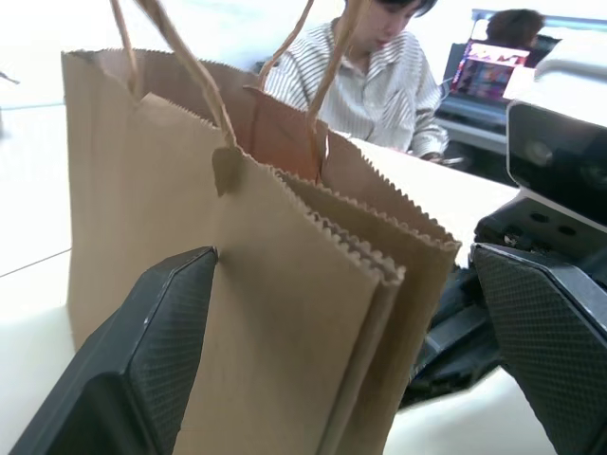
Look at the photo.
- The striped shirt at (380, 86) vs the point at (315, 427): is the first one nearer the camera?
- no
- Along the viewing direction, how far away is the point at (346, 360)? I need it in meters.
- 0.074m
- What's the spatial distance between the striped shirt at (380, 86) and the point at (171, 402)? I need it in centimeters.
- 99.3cm
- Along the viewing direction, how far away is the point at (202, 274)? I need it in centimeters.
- 9.1cm
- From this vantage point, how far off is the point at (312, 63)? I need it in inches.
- 36.1in
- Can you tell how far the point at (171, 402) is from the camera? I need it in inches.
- 2.7in
